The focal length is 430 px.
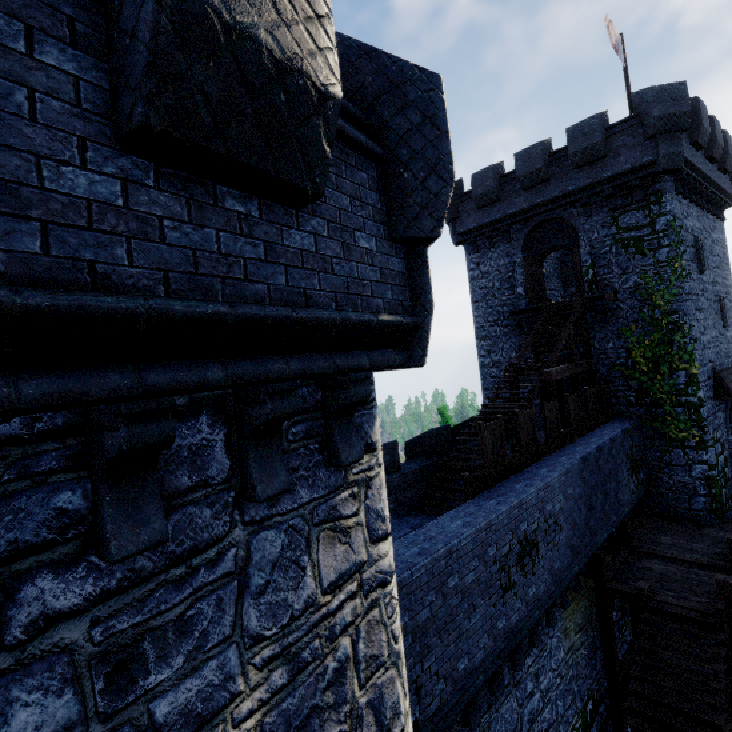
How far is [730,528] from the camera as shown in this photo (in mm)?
16583

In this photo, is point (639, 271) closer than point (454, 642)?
No

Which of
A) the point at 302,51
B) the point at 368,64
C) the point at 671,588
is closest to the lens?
the point at 302,51

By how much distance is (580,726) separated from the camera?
42.0 feet

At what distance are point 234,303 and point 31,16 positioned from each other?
1.59m

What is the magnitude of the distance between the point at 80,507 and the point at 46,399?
0.77 meters

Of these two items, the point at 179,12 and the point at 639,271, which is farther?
the point at 639,271

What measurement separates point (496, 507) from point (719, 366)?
1636 cm

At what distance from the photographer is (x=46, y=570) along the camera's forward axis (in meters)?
2.14

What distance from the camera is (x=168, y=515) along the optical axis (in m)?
2.69

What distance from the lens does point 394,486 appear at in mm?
13164

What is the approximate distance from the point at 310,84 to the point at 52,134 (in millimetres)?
1527

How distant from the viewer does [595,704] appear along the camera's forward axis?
13.7 metres

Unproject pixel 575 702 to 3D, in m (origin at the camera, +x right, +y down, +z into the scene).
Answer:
(5.85, 9.40, 12.69)

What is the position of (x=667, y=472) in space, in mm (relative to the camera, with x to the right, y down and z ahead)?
(12324, 4313, 18161)

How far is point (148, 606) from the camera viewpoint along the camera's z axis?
8.38ft

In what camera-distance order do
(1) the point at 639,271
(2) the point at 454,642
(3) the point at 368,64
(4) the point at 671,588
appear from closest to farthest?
(3) the point at 368,64
(2) the point at 454,642
(4) the point at 671,588
(1) the point at 639,271

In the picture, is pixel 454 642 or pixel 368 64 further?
pixel 454 642

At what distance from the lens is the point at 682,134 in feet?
55.1

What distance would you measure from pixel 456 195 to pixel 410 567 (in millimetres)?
21487

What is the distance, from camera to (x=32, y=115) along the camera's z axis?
5.88 feet

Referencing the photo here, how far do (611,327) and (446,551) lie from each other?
15.4 metres

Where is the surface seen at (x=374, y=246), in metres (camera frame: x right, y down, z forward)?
(0.07, -1.17, 4.07)
